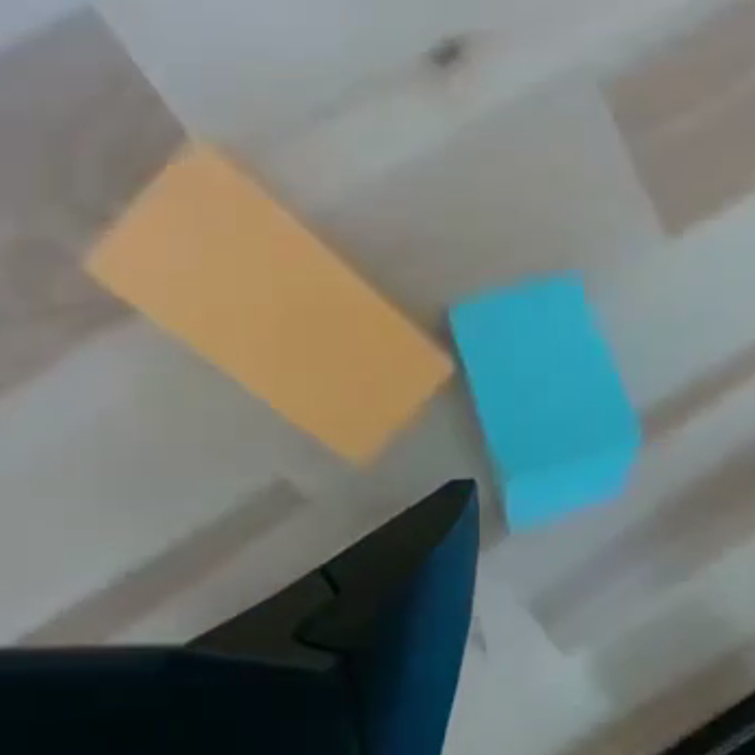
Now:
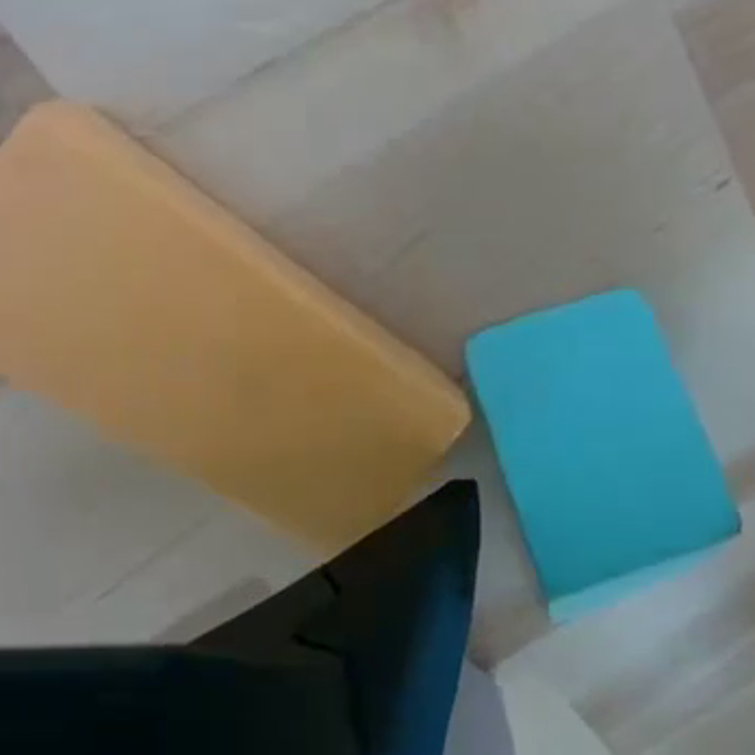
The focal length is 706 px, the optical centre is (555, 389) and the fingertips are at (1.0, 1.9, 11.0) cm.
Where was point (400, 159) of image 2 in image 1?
[403, 177]
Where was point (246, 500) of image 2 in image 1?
[294, 408]
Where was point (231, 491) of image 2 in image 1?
[283, 409]
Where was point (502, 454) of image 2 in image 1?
[474, 391]
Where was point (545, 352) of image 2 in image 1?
[505, 318]
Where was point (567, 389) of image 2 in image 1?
[520, 343]
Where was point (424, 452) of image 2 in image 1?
[419, 394]
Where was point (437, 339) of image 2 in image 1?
[426, 306]
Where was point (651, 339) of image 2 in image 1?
[580, 310]
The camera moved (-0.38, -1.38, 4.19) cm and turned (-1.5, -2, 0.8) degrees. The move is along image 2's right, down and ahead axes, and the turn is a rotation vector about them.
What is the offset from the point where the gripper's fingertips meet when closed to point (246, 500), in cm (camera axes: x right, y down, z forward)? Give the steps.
Same point in image 1: (294, 408)
Lens distortion: small
With the camera's turn undone = (294, 408) rotated by (1.5, 2, -0.8) degrees = (322, 393)
Parallax in y = 393 − 500 = -107 px
Pixels from centre = 393 − 389 = 4 px
Depth = (focal length × move down − pixels from centre × move ahead) / parallax = (706 × (-1.38) − 4 × 4.19) / (-107) = (-974.28 − 16.76) / (-107) = -991.04 / (-107) = 9.3 cm
Right of the camera = (x − centre x) × depth / focal length = (246 − 555) × 9.3 / 706 = -4.1 cm
Down from the camera = (y − centre y) × depth / focal length = (500 − 389) × 9.3 / 706 = 1.5 cm
Offset = (right, down, depth) − fingertips = (-4.1, 1.5, 9.3) − (1.0, 1.9, 11.0) = (-5.1, -0.4, -1.7) cm
Would the fingertips close on that exact spot? no
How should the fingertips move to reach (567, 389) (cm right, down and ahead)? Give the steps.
Same point in image 1: (520, 343)
Lens distortion: small
With the camera's turn undone = (520, 343) rotated by (1.5, 2, -0.8) degrees = (544, 325)
Parallax in y = 325 − 389 = -64 px
Pixels from centre = 325 − 389 = -64 px
Depth = (focal length × move down − pixels from centre × move ahead) / parallax = (706 × (-1.38) − (-64) × 4.19) / (-64) = (-974.28 − (-268.16)) / (-64) = -706.12 / (-64) = 11.0 cm
Right of the camera = (x − centre x) × depth / focal length = (567 − 555) × 11.0 / 706 = 0.2 cm
Down from the camera = (y − centre y) × depth / focal length = (389 − 389) × 11.0 / 706 = 0.0 cm
Offset = (right, down, depth) − fingertips = (0.2, 0.0, 11.0) − (1.0, 1.9, 11.0) = (-0.8, -1.9, 0.0) cm
Would the fingertips close on that exact spot? maybe
